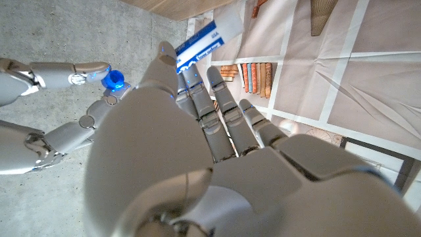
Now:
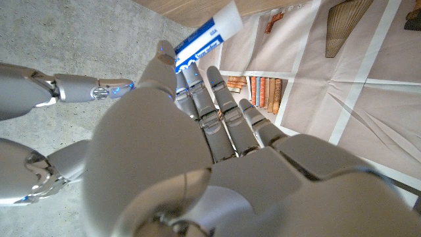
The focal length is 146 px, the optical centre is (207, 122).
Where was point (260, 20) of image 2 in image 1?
[246, 5]
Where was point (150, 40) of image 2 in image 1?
[140, 38]
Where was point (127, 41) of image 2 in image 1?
[117, 42]
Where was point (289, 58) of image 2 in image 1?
[276, 41]
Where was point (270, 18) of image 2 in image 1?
[256, 2]
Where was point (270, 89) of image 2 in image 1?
[261, 74]
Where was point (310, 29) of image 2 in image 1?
[295, 9]
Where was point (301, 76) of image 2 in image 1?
[289, 57]
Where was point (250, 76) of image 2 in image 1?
[242, 63]
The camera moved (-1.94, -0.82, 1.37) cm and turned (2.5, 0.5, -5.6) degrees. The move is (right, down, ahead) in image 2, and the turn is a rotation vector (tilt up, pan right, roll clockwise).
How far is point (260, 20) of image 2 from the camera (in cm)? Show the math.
Match in image 1: (246, 5)
Lens distortion: small, but non-square pixels can throw off triangulation
Depth by eye ≈ 53.2 cm
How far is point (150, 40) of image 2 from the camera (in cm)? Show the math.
Match in image 1: (140, 38)
Lens distortion: small, but non-square pixels can throw off triangulation
Depth by eye ≈ 75.4 cm
